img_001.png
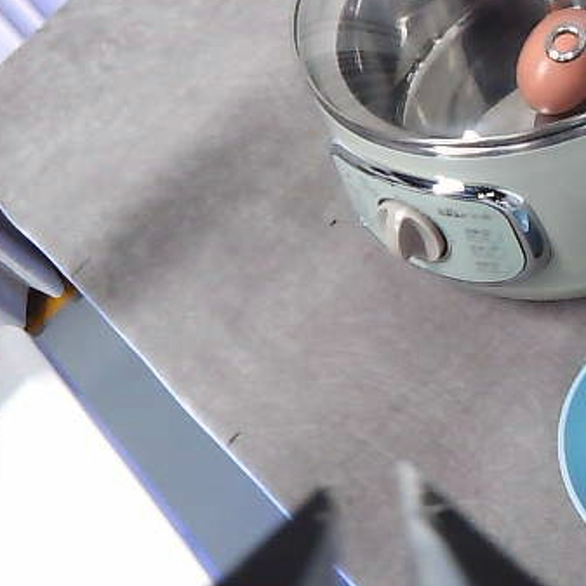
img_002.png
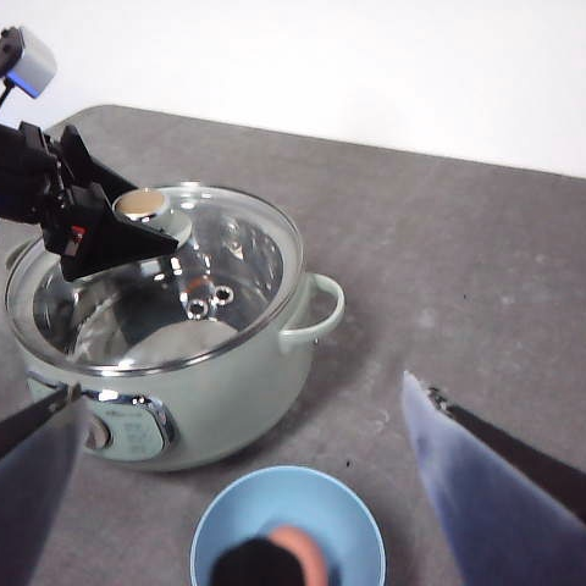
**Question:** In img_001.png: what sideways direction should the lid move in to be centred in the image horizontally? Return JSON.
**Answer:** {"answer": "left"}

